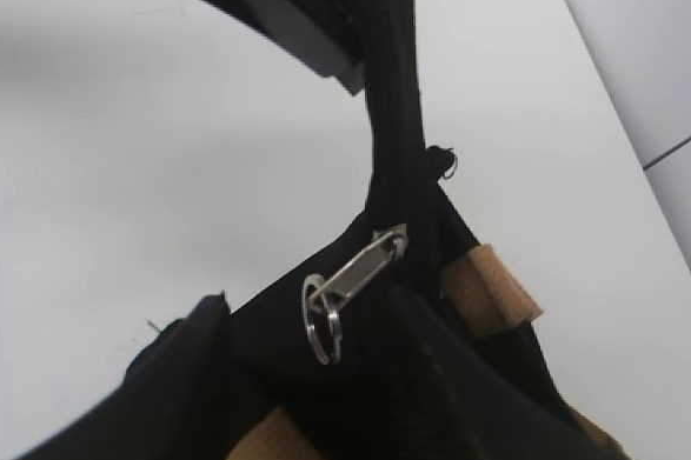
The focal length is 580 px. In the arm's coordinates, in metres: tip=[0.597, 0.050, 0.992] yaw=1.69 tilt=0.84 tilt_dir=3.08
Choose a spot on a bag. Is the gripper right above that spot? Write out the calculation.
Bag: pixel (316, 439)
Where the gripper would land: (282, 368)
Error right in the picture ≈ 0.009 m
Error up in the picture ≈ -0.018 m
Picture right, in the arm's axes = (cos(yaw), sin(yaw)) = (cos(1.69), sin(1.69)) = (-0.119, 0.993)
Picture up, in the arm's axes = (-sin(yaw), cos(yaw)) = (-0.993, -0.119)
Move = error right · picture right + error up · picture up = 0.009 · (-0.119, 0.993) + (-0.018) · (-0.993, -0.119) = (0.017, 0.011) m
New position = tip + move = (0.597, 0.050) + (0.017, 0.011) = (0.614, 0.061) m
Length of the move = √(0.017² + 0.011²) = 0.02025 m
Lined up (within 0.02 m)? 0.02025 ≥ 0.02, so no
